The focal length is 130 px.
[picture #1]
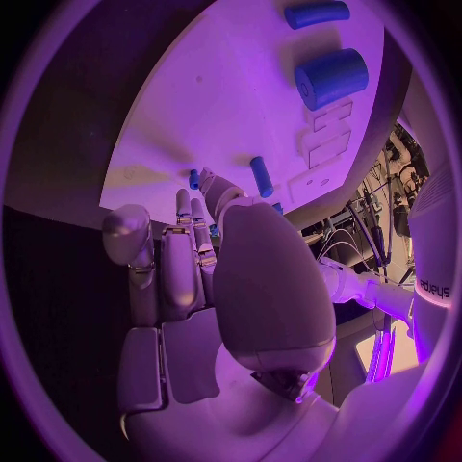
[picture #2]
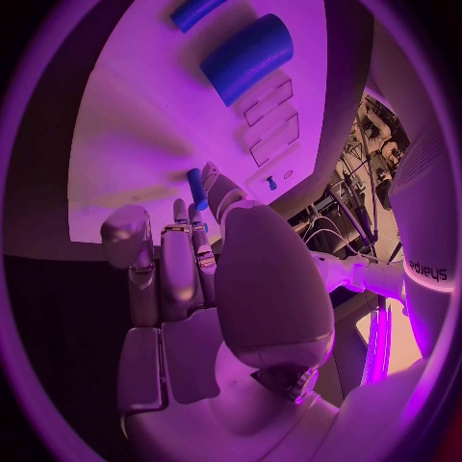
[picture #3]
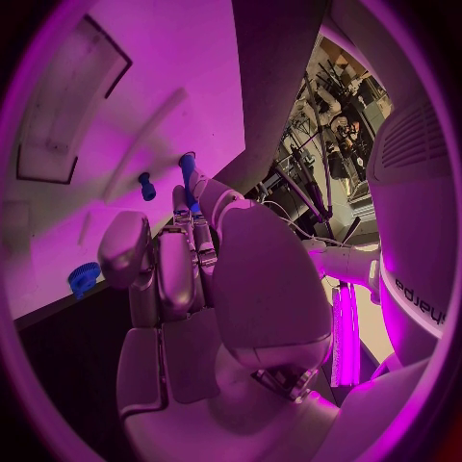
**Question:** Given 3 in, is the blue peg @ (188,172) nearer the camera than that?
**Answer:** No.

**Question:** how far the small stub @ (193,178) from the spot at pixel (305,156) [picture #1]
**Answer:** ~5.9 in.

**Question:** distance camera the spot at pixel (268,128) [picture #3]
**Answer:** ~8.4 in.

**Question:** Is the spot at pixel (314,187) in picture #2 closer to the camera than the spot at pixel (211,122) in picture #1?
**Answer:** No.

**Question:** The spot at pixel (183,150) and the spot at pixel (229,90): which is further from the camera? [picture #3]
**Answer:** The spot at pixel (183,150).

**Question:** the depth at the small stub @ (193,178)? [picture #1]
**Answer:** ~5.3 in.

